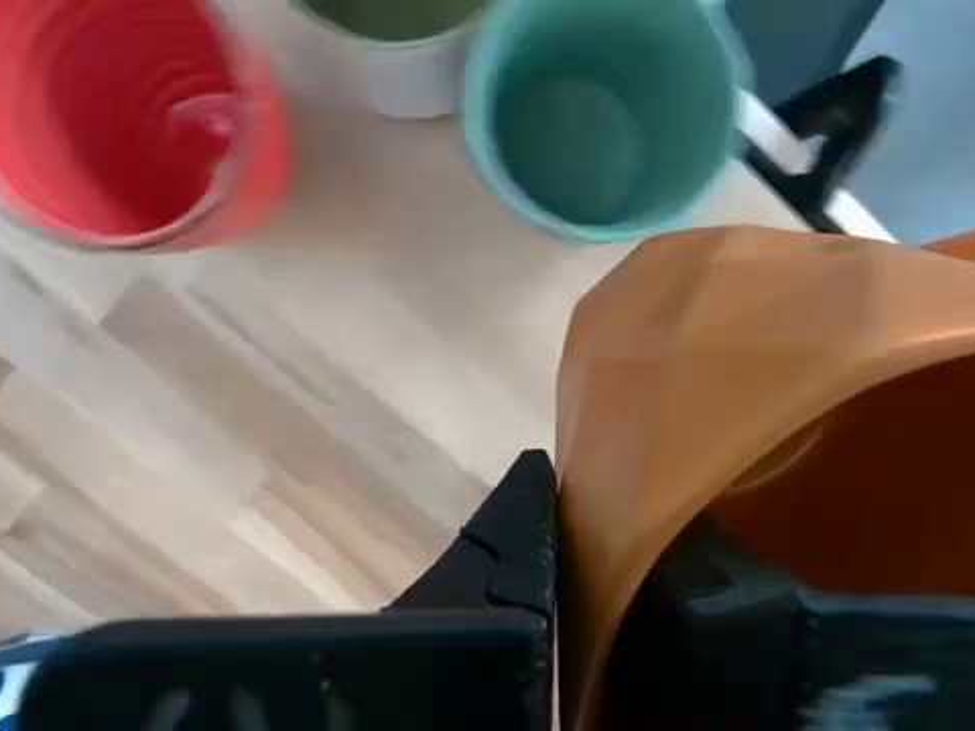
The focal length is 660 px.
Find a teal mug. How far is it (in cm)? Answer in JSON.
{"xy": [608, 80], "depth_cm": 28.1}
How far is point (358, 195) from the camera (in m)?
0.300
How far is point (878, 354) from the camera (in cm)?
6.2
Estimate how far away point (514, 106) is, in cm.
29.1
